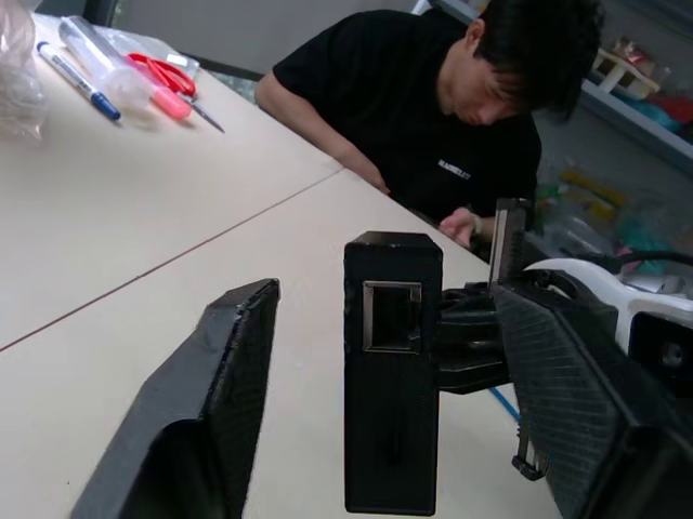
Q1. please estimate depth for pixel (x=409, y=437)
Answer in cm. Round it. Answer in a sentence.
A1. The camera sees pixel (x=409, y=437) at a depth of 10 centimeters.

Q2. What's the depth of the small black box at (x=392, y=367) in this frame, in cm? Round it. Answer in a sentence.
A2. The small black box at (x=392, y=367) lies at roughly 10 centimeters from the camera.

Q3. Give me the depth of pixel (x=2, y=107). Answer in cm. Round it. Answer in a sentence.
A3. The depth of pixel (x=2, y=107) is 29 centimeters.

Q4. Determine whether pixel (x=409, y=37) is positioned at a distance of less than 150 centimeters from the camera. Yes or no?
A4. yes

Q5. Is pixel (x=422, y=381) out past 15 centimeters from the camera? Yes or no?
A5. no

